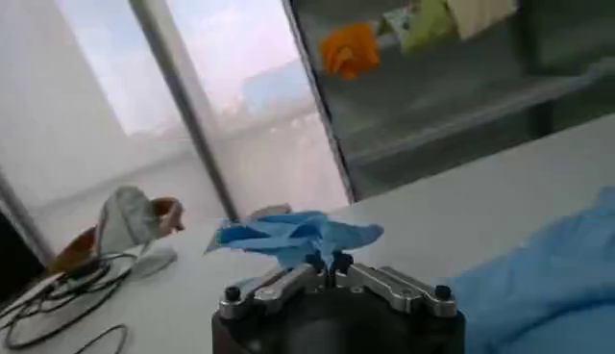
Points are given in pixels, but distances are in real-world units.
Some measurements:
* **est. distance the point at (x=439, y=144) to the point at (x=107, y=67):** 6 feet.
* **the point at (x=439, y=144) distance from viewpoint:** 5 feet.
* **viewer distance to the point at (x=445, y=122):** 4 feet.
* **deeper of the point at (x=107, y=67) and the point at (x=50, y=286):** The point at (x=107, y=67).
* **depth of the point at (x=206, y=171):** 6 feet.
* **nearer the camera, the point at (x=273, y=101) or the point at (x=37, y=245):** The point at (x=273, y=101).
